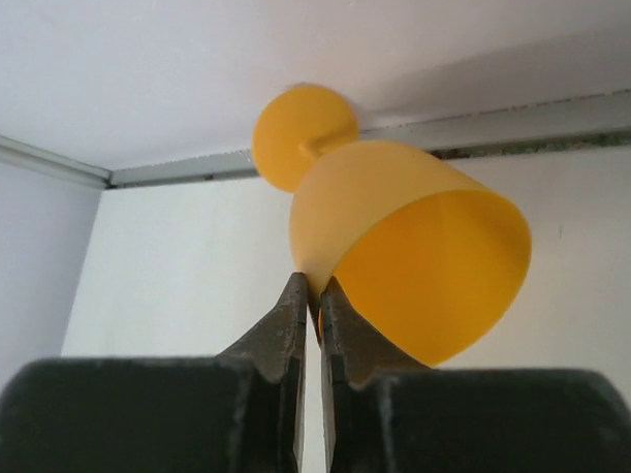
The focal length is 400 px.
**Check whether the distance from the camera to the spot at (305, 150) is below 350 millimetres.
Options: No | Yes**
Yes

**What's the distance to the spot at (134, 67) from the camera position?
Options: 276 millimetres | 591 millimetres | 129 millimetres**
276 millimetres

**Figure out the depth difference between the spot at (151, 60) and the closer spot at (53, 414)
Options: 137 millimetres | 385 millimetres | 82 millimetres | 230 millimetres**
230 millimetres

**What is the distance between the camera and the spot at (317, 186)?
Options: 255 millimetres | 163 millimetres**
163 millimetres

